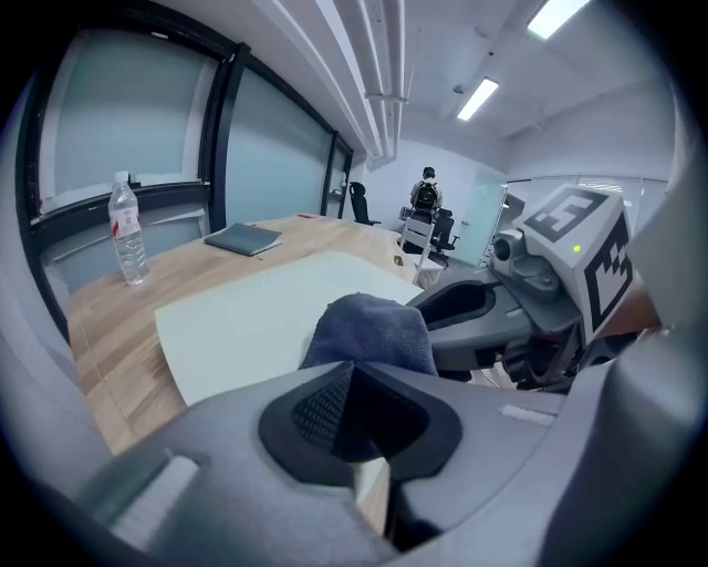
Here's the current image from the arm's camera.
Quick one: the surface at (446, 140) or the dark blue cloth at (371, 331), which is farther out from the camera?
surface at (446, 140)
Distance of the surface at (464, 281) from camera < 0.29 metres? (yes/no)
Yes.
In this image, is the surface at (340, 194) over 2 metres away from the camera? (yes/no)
Yes.
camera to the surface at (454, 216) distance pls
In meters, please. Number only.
3.54
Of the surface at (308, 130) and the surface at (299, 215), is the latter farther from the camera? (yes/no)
No.
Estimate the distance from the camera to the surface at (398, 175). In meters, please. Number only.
3.31
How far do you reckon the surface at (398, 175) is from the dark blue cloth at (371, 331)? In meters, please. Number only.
4.13
